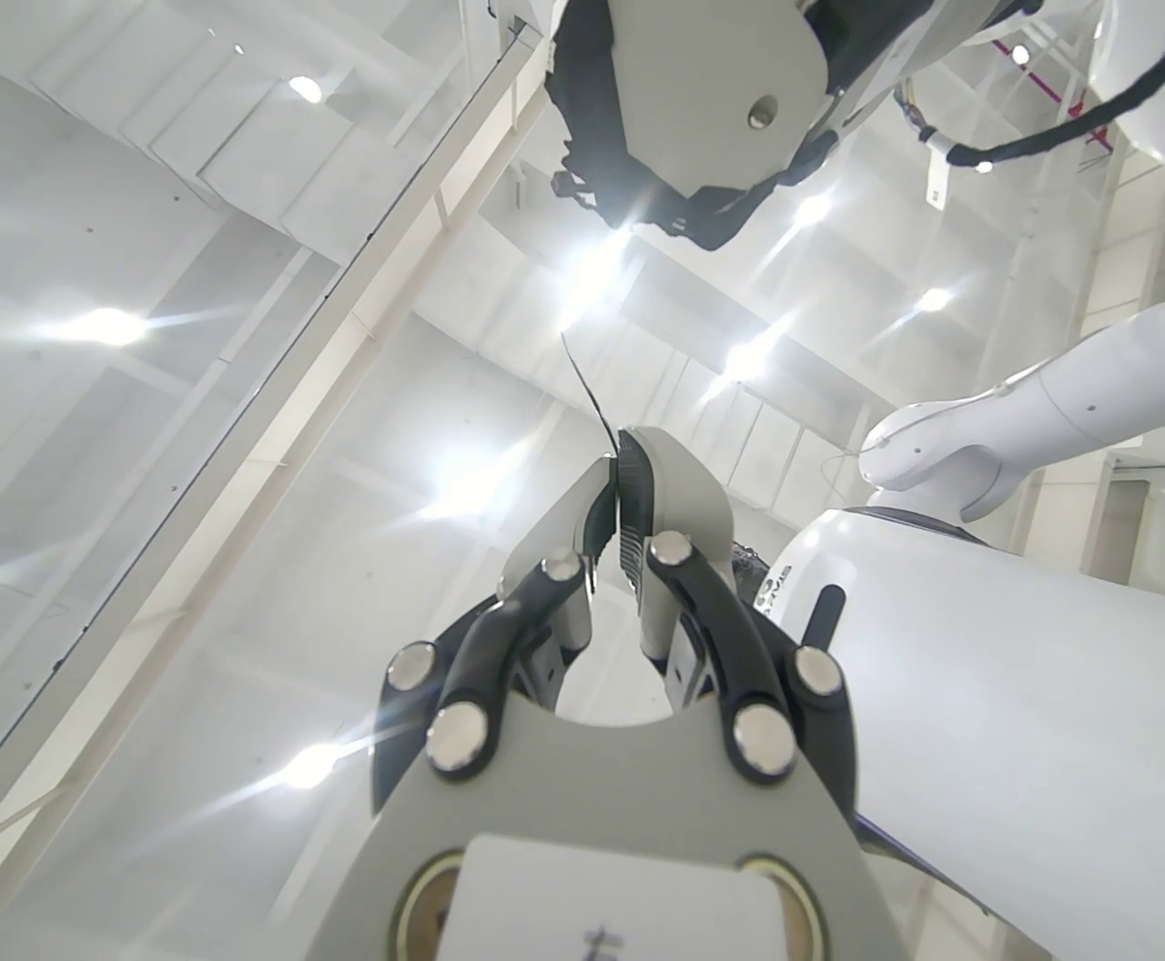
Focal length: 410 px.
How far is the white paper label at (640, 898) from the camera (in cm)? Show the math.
Physical span: about 3.7 cm
Edge pixels: (453, 898), (779, 898)
Apparent span = 779 - 453 = 326 px
Depth = focal length * physical span / apparent span = 410 * 3.7 / 326 = 4.7 cm
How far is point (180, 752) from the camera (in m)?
3.614
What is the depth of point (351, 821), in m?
3.452
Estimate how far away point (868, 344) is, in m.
4.880
